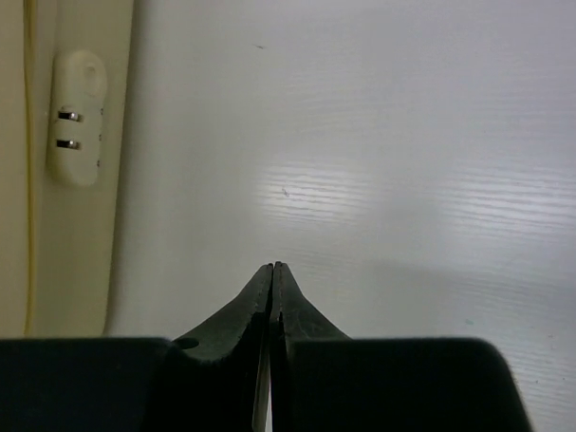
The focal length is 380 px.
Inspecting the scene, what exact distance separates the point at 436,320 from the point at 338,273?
61 mm

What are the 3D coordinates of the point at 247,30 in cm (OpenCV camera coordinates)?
(-2.7, -12.2, 24.8)

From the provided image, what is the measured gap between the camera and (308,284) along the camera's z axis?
234 millimetres

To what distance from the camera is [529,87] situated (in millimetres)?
191

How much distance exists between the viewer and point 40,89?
0.657 feet

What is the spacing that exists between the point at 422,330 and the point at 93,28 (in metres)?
0.266

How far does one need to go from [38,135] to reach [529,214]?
265 mm

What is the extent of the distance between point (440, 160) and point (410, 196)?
0.082 feet

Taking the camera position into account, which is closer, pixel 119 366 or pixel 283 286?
pixel 119 366

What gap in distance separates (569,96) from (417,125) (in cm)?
7.3

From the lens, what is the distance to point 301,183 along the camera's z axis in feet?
0.779

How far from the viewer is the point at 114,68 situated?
249 millimetres

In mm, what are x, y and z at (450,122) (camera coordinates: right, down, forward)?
(89, -51, 205)

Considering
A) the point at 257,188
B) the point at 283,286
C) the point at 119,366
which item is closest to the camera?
the point at 119,366

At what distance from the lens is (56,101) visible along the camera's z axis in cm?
21.1

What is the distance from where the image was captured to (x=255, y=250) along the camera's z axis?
249 mm

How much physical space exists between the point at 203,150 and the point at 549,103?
0.206 m

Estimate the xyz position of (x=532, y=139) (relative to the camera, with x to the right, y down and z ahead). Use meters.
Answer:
(0.126, -0.040, 0.192)

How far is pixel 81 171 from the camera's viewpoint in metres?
0.228

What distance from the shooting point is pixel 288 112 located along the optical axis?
0.783ft

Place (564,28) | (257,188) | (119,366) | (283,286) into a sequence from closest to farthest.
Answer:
1. (119,366)
2. (283,286)
3. (564,28)
4. (257,188)

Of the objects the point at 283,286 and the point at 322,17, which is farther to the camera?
the point at 322,17
